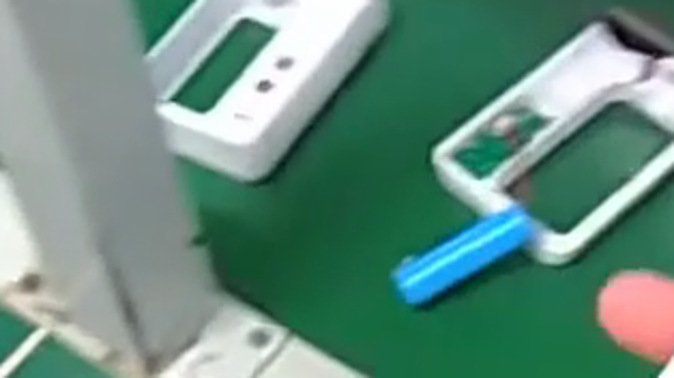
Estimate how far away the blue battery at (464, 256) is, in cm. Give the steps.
Edges: (396, 294), (532, 221)
Real span ~ 5.4 cm
Span in pixels = sqrt((532 - 396)**2 + (294 - 221)**2) = 154 px
Focal length ~ 1520 px
Distance from the camera = focal length * real span / span in pixels = 1520 * 5.4 / 154 = 53.3 cm
